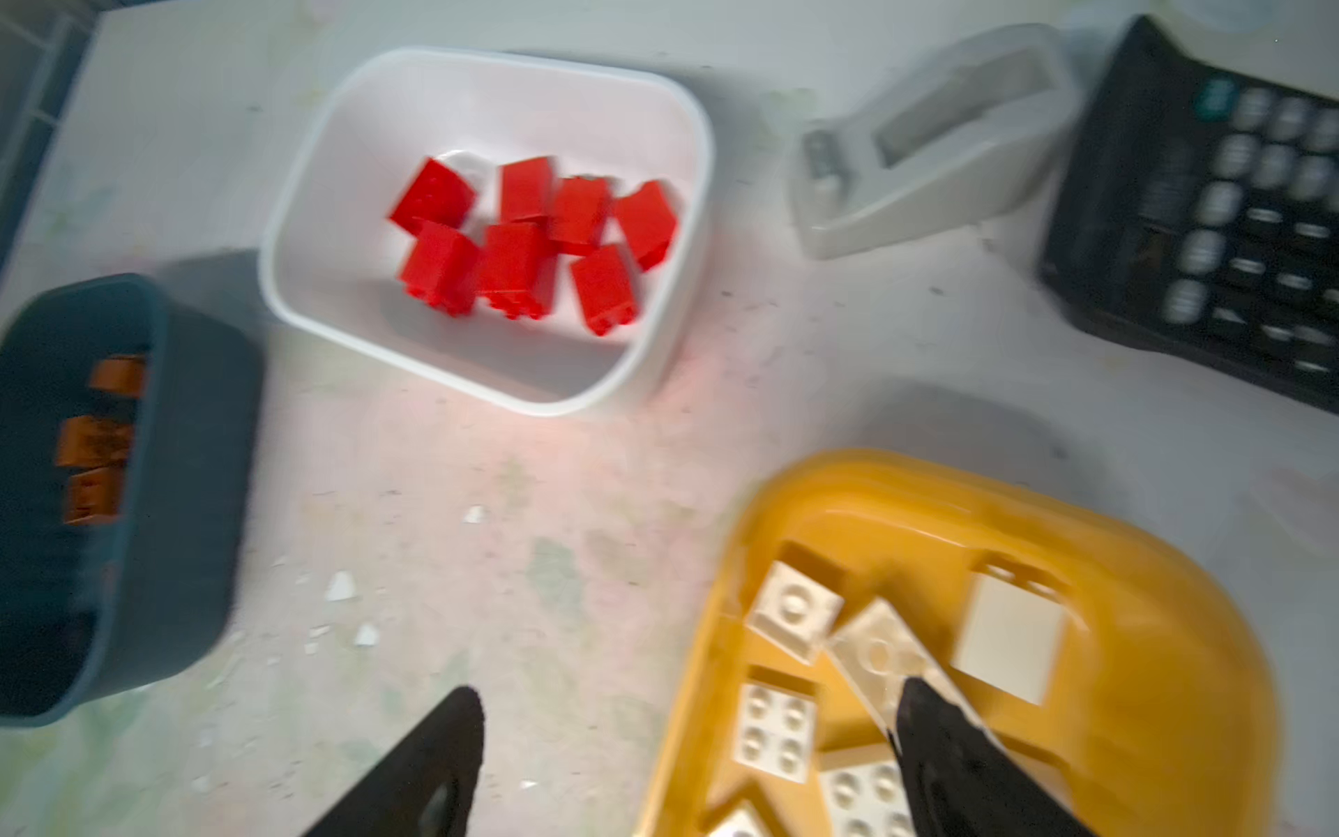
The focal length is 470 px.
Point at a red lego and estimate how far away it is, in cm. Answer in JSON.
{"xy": [439, 196], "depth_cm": 29.9}
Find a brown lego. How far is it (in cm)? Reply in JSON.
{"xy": [123, 385], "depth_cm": 32.8}
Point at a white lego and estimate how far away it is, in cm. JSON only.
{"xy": [792, 614], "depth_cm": 21.3}
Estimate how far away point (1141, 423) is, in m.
0.210
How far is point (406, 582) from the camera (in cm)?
28.3
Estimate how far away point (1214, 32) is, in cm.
22.6
